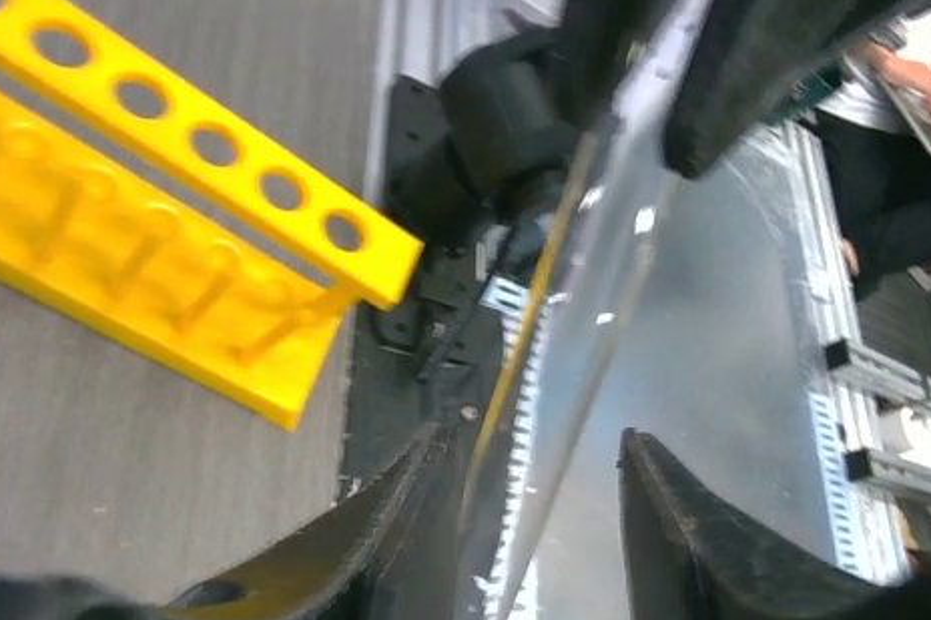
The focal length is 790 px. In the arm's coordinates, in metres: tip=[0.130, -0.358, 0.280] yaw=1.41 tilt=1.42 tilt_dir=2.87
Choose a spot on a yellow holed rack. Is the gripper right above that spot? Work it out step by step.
Yellow holed rack: at (13, 195)
Spot straight below the gripper: (537, 437)
Gap right in the picture ~ -0.103 m
Gap up in the picture ~ 0.164 m
Picture right, in the arm's axes = (cos(yaw), sin(yaw)) = (cos(1.41), sin(1.41)) = (0.160, 0.987)
Picture up, in the arm's axes = (-sin(yaw), cos(yaw)) = (-0.987, 0.160)
Move = gap right * picture right + gap up * picture up = -0.103 * (0.160, 0.987) + 0.164 * (-0.987, 0.160) = (-0.178, -0.075) m
Goal = tip + move = (0.130, -0.358) + (-0.178, -0.075) = (-0.048, -0.433) m
Distance to move = sqrt((-0.178)**2 + (-0.075)**2) = 0.193 m
Lined up (within 0.02 m)? 0.193 >= 0.02, so no
